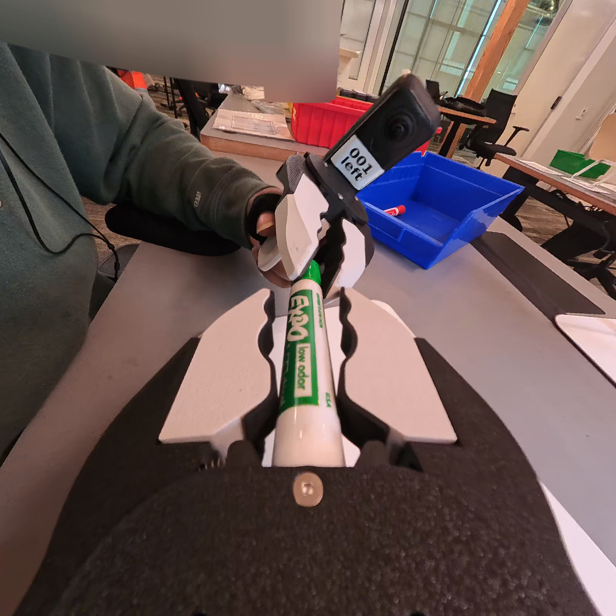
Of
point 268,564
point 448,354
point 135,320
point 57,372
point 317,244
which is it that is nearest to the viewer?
point 268,564

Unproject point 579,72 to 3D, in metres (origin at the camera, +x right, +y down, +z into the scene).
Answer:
(3.598, -3.117, 3.428)

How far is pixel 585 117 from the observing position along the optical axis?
368.4 centimetres

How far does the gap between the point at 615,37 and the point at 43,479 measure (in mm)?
5961

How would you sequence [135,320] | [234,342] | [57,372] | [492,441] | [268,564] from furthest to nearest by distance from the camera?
1. [135,320]
2. [57,372]
3. [234,342]
4. [492,441]
5. [268,564]

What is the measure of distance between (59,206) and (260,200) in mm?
165

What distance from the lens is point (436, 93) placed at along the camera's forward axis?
3.150 m

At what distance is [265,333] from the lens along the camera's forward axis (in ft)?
0.324

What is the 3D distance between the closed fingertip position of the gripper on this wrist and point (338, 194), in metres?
0.105

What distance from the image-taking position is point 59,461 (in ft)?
0.523

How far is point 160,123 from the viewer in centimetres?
31.2

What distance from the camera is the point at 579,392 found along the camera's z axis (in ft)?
0.919

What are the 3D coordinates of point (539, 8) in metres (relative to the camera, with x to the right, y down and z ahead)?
(3.694, -4.786, 4.130)

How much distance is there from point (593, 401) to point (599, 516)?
0.131 meters

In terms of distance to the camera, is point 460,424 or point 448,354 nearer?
point 460,424

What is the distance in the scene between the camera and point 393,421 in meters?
0.066

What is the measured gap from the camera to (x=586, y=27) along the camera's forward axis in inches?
135.36

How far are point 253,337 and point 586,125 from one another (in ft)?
19.863

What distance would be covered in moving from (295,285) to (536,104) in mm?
6093

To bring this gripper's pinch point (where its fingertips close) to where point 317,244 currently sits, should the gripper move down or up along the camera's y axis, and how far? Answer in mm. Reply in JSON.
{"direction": "up", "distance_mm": 27}

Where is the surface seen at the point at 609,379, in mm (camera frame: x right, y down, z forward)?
(352, 84, 302)

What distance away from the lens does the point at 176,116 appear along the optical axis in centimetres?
347.0

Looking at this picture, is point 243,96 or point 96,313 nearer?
point 96,313

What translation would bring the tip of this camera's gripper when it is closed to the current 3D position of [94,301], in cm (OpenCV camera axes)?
(-21.1, 0.2, 11.1)

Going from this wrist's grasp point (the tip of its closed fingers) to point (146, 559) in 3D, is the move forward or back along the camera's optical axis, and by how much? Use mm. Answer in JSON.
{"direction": "back", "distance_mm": 103}

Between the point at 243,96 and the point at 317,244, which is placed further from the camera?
the point at 243,96

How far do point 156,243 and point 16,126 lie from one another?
158 mm
